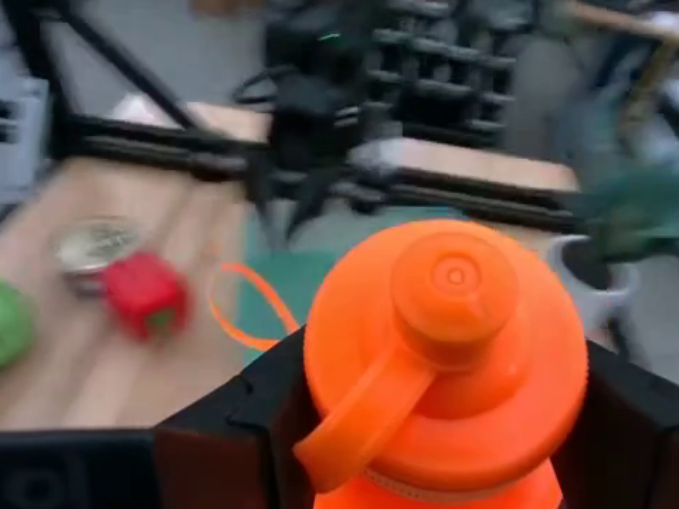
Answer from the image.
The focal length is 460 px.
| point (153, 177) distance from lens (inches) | 25.5 |
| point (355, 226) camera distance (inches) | 22.6 |
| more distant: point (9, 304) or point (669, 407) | point (9, 304) |
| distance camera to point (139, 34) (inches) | 110.5 |
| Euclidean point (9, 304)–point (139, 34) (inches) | 113.2 |
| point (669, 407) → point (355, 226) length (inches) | 20.5 |
